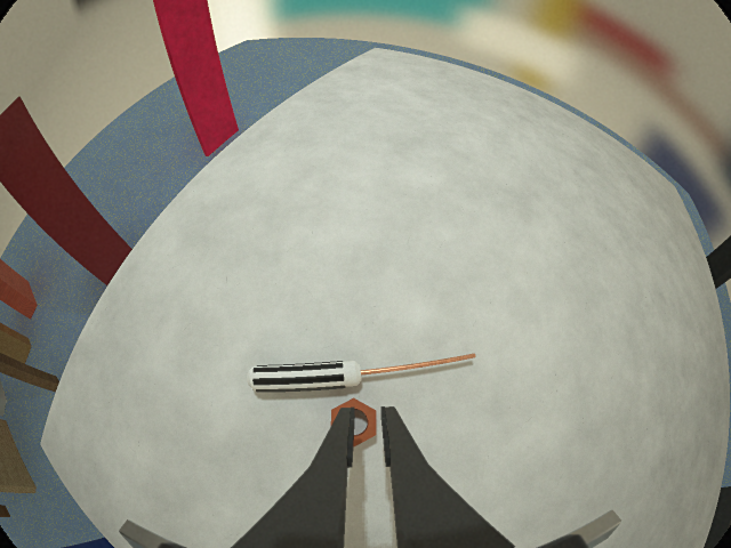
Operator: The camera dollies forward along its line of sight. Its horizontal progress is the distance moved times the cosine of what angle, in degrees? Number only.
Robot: 61
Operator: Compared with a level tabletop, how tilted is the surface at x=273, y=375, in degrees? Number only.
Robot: 7
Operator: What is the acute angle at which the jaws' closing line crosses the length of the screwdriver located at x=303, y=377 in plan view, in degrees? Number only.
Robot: 6
